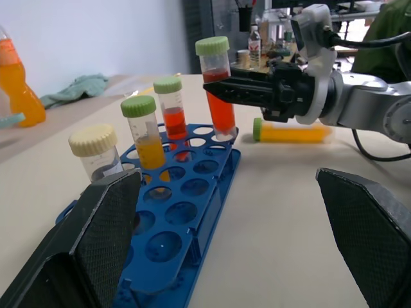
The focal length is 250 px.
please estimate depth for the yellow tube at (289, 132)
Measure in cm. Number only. 37.8
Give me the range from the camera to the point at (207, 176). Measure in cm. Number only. 25.3
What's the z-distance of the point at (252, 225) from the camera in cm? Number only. 25.1
